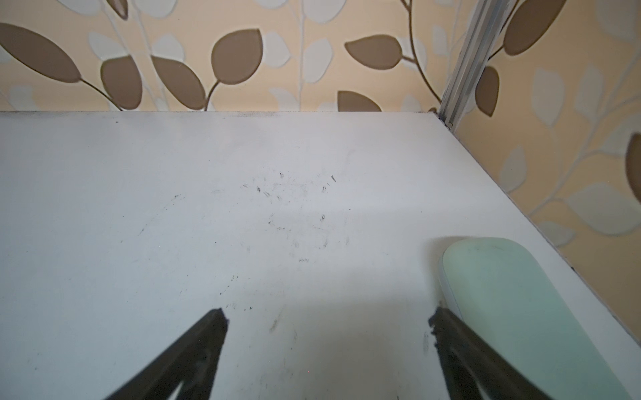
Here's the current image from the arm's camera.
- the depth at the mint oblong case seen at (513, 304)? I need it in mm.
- 151mm
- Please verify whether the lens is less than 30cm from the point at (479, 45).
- no
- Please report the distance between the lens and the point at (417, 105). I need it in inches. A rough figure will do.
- 19in
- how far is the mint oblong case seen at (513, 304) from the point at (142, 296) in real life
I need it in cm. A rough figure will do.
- 29cm
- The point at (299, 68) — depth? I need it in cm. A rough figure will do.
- 43cm
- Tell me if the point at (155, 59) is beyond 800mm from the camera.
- no
